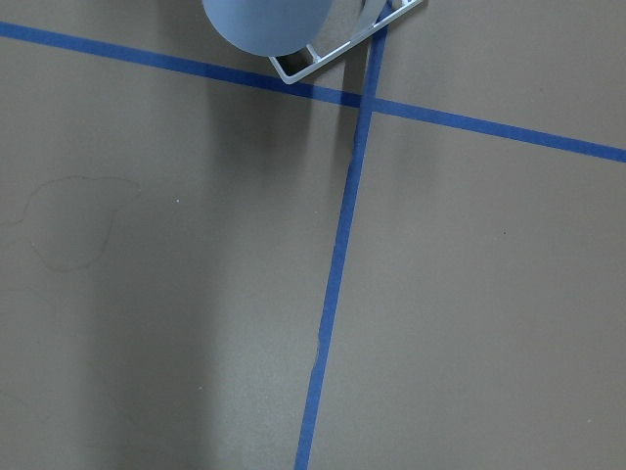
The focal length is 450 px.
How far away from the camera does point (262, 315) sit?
1.123 feet

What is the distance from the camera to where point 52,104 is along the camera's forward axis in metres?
0.323

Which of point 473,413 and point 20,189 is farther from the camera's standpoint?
point 473,413

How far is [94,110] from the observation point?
12.82 inches

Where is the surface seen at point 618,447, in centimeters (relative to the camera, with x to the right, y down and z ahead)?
(25.5, 17.9, 37.3)

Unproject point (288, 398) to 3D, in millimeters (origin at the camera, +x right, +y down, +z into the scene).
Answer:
(-19, 126, 347)

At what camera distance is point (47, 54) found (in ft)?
1.054

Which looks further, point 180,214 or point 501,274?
point 501,274

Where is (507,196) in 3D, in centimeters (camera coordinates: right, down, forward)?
(15.3, -2.9, 35.6)

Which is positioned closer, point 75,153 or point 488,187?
point 75,153

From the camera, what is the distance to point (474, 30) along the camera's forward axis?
13.71 inches

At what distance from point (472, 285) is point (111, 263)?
0.275 metres

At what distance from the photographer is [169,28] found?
0.328 m

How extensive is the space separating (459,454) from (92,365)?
29.3 cm

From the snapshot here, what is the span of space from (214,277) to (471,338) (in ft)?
0.678

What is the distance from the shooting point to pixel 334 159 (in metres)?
0.342

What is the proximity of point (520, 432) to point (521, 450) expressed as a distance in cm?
1.6

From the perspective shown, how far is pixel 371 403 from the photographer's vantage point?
35.3 centimetres

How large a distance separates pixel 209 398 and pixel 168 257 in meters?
0.111

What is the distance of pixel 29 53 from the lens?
0.320m

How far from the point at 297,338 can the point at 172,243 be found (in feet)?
0.388
